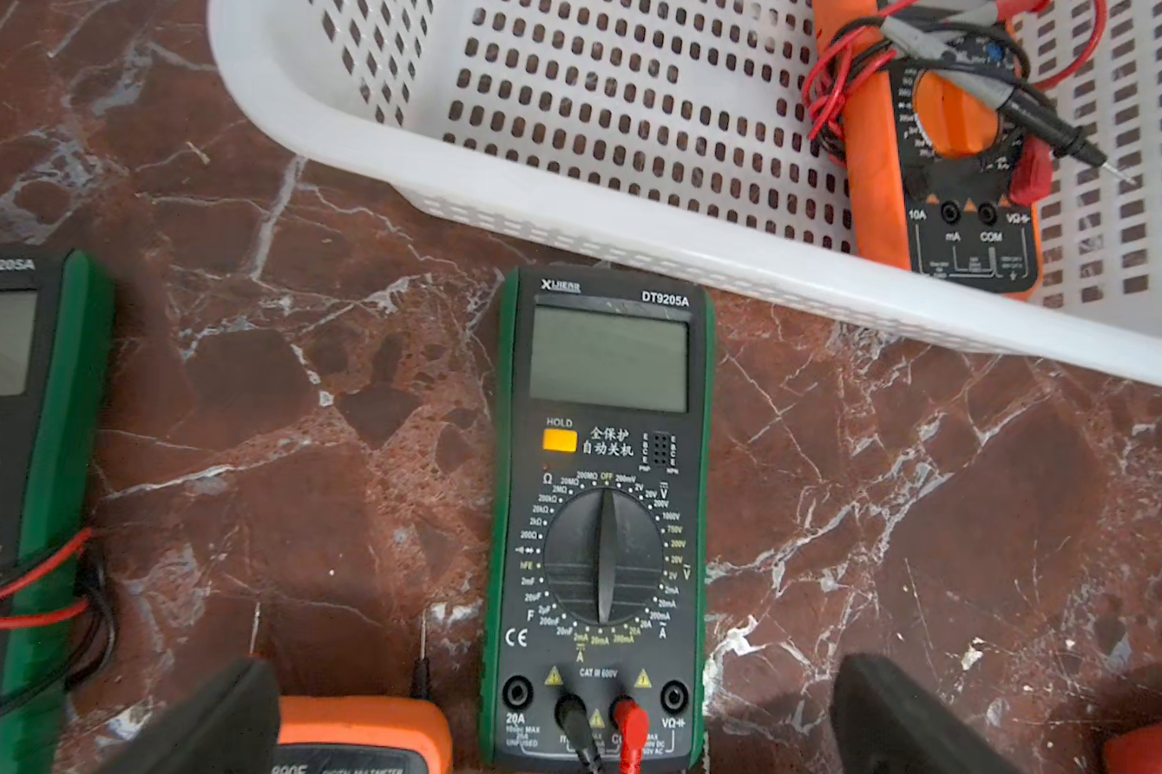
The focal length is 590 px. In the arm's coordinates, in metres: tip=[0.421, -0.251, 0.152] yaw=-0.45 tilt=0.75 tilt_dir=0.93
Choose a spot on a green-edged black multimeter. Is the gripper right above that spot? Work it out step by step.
Green-edged black multimeter: pixel (603, 515)
Where the gripper would land: (499, 599)
Error right in the picture ≈ 0.036 m
Error up in the picture ≈ 0.026 m
Picture right, in the arm's axes = (cos(yaw), sin(yaw)) = (cos(-0.45), sin(-0.45)) = (0.900, -0.435)
Picture up, in the arm's axes = (-sin(yaw), cos(yaw)) = (0.435, 0.900)
Move = error right × picture right + error up × picture up = 0.036 × (0.900, -0.435) + 0.026 × (0.435, 0.900) = (0.044, 0.008) m
New position = tip + move = (0.421, -0.251) + (0.044, 0.008) = (0.465, -0.243) m
Distance to move = √(0.044² + 0.008²) = 0.045 m
Lined up (within 0.02 m)? 0.045 ≥ 0.02, so no
